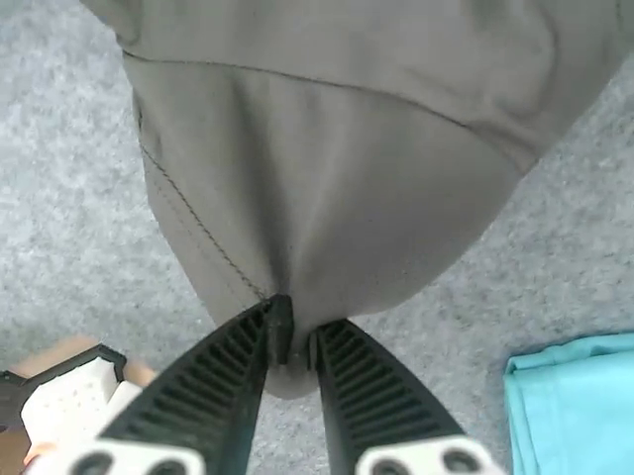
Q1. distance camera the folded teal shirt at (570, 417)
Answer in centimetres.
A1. 24.2 cm

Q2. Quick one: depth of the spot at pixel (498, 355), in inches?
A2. 9.8 in

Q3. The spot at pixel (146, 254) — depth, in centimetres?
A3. 22.5 cm

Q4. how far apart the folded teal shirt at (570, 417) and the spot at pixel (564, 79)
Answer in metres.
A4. 0.177 m

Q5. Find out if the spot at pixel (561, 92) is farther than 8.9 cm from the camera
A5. Yes

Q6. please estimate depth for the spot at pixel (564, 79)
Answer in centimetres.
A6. 17.2 cm

